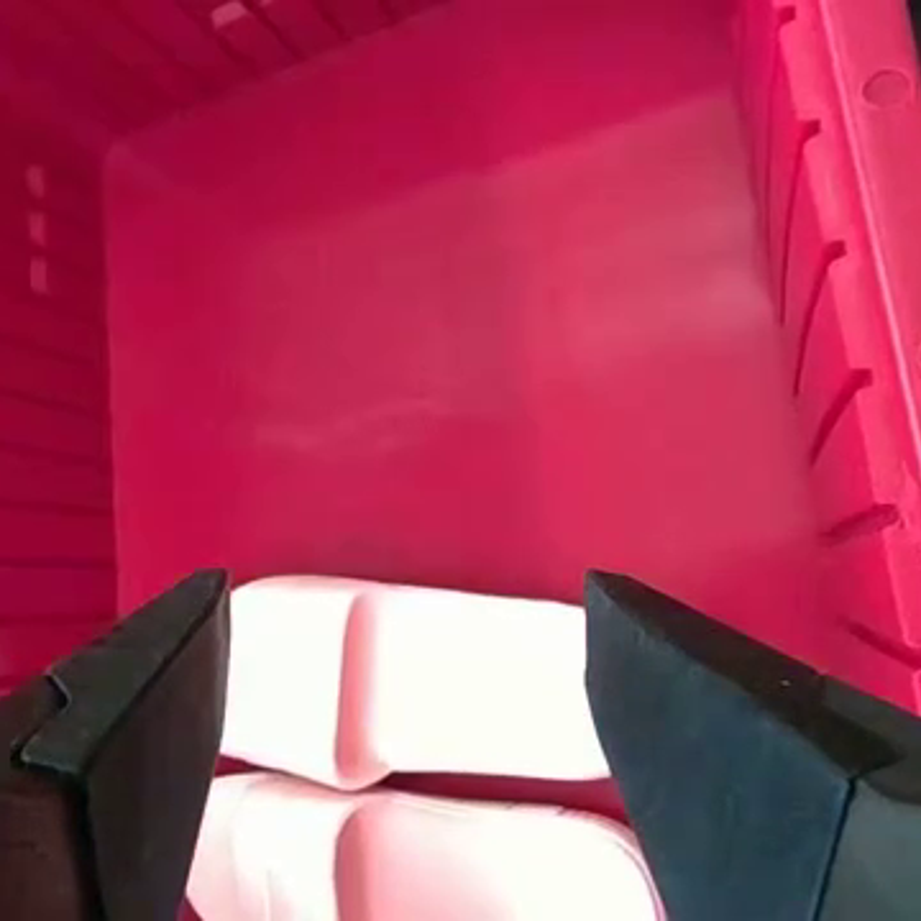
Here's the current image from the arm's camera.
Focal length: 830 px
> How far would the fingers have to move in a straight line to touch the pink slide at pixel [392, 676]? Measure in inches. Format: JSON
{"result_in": 11.6}
